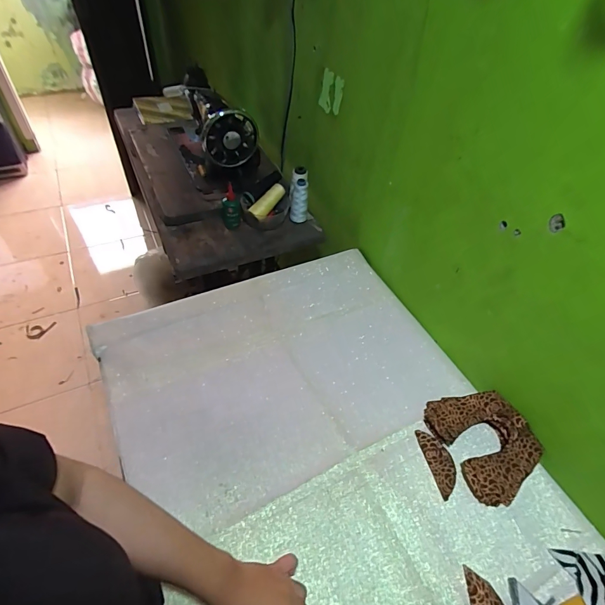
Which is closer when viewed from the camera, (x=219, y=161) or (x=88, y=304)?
(x=219, y=161)

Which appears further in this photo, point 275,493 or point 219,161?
point 219,161

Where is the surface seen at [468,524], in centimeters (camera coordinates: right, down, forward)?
(24.4, 32.6, 54.5)

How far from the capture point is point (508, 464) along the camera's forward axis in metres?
0.580

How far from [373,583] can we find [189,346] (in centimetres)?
47.2

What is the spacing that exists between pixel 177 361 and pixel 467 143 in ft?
1.996

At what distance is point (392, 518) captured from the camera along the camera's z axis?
21.36 inches

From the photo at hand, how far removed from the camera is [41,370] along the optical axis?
1396mm

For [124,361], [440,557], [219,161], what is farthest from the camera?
[219,161]

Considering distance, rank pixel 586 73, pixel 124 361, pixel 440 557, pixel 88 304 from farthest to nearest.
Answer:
pixel 88 304 → pixel 124 361 → pixel 440 557 → pixel 586 73

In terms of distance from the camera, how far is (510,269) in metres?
0.554

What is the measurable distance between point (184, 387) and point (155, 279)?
1143 mm

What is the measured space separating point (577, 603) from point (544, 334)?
1.170 ft

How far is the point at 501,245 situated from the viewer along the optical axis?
22.01 inches

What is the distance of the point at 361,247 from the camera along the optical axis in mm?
944

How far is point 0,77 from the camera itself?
187.8cm

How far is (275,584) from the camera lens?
42.8cm

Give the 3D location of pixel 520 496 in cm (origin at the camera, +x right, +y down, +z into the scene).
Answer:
(33.9, 30.2, 57.5)

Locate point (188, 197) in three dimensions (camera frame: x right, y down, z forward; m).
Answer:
(-0.295, -0.272, 0.958)

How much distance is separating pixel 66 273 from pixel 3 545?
179.5 cm

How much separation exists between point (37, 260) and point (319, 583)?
1863 mm

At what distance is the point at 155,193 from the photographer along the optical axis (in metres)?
0.960

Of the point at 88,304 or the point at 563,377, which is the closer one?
the point at 563,377
